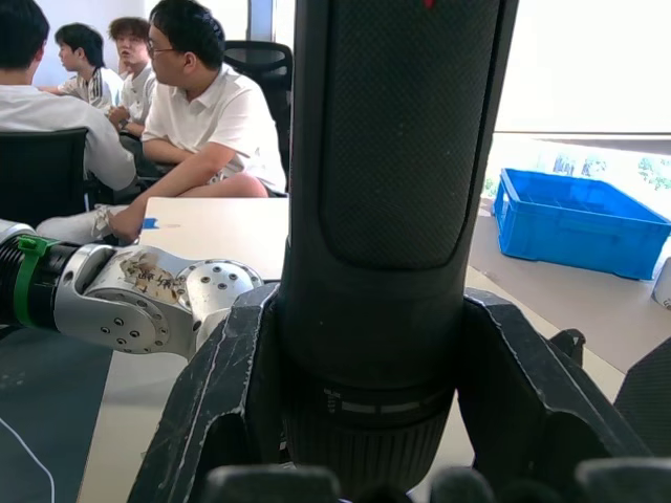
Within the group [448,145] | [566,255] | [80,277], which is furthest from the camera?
[566,255]

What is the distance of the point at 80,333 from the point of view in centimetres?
24.5

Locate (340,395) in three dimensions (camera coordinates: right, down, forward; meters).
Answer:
(0.001, 0.027, 0.076)

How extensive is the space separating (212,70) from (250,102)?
0.477ft

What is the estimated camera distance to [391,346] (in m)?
0.072

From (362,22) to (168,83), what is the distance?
4.538 ft

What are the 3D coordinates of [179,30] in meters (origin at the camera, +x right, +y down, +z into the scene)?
(-0.440, -0.612, 1.129)

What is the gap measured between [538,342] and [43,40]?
4.386 feet

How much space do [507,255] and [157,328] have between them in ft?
1.631

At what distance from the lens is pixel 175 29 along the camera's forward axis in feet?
3.699

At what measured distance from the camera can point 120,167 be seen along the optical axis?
1.231m

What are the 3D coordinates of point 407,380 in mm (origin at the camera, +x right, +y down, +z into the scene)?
(13, 24, 75)

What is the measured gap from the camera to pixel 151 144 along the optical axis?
1.377m

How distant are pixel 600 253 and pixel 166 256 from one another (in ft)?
1.795

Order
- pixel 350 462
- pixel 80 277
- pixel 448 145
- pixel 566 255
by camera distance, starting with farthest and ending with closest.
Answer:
pixel 566 255 → pixel 80 277 → pixel 350 462 → pixel 448 145

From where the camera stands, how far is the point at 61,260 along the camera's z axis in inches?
9.57

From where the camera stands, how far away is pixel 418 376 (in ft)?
0.248

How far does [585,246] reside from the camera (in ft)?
1.813

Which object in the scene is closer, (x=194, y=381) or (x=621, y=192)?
(x=194, y=381)

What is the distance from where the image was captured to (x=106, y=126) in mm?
1152

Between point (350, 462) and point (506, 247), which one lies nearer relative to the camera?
point (350, 462)

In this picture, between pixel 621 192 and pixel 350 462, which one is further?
pixel 621 192
